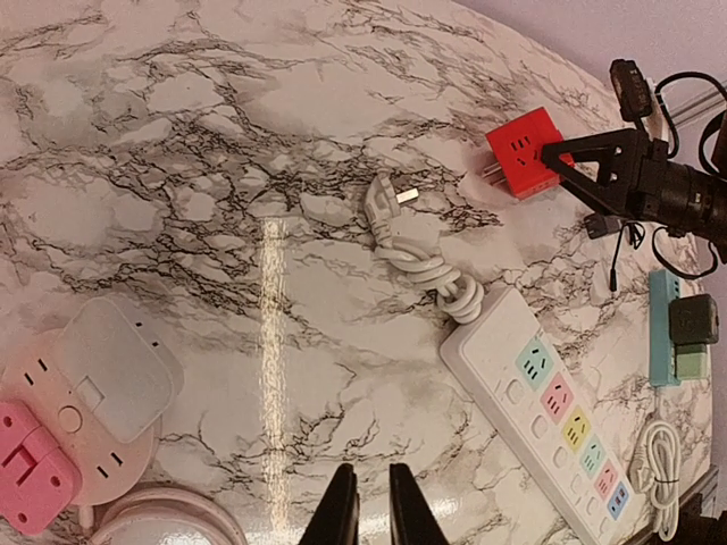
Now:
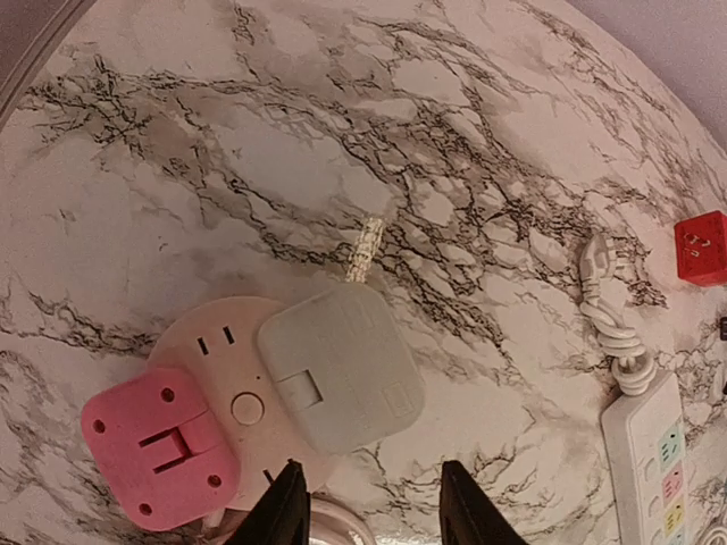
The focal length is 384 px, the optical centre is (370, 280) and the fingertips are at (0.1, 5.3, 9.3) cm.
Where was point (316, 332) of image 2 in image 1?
[82, 344]
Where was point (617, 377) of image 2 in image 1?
[444, 309]
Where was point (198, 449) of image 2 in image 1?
[38, 458]
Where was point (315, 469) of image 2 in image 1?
[133, 460]
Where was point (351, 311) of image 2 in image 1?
[98, 321]
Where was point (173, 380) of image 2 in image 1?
[9, 409]
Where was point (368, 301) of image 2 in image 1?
[106, 309]
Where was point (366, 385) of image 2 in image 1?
[126, 376]
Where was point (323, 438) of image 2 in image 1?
[115, 428]
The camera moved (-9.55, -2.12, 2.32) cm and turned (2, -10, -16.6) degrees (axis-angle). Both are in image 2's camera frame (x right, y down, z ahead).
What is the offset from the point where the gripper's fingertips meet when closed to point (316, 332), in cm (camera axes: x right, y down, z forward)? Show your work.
In image 1: (82, 344)
Lens distortion: too large to triangulate
Estimated depth ≈ 14.8 cm
Right of the camera = (x - centre x) * depth / focal length = (316 - 370) * 14.8 / 384 = -2.1 cm
Down from the camera = (y - centre y) * depth / focal length = (332 - 280) * 14.8 / 384 = 2.0 cm
Offset = (right, down, depth) - fingertips = (-2.1, 2.0, 14.8) - (0.1, 5.3, 9.3) = (-2.2, -3.3, 5.5) cm
Between the fingers? no
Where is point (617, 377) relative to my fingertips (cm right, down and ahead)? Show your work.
In image 1: (444, 309)
Lens distortion: too large to triangulate
Estimated depth ≈ 24.3 cm
Right of the camera ≈ 18.6 cm
Down from the camera ≈ 7.4 cm
Offset = (right, down, depth) - fingertips = (18.6, 7.4, 24.3) - (0.1, 5.3, 9.3) = (18.5, 2.1, 15.0) cm
Between the fingers? no
